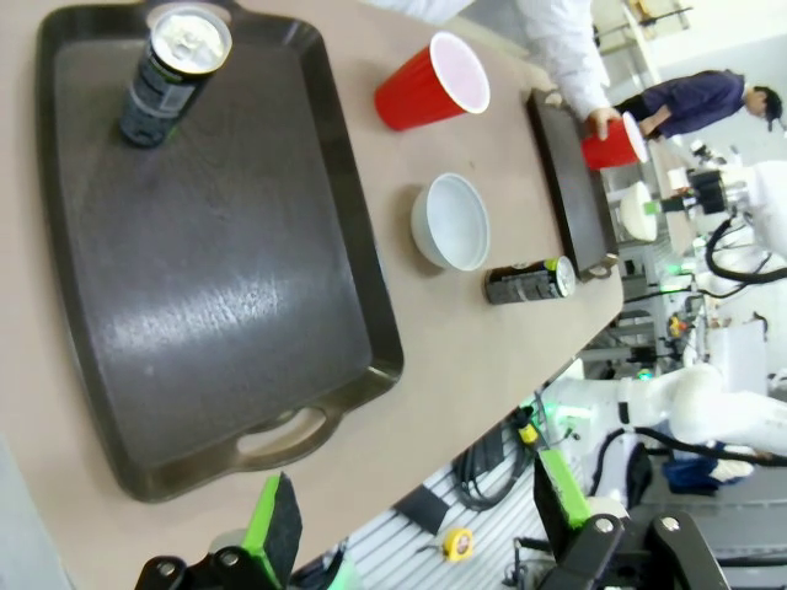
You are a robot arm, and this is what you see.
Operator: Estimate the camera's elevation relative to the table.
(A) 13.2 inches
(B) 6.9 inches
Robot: (A) 13.2 inches
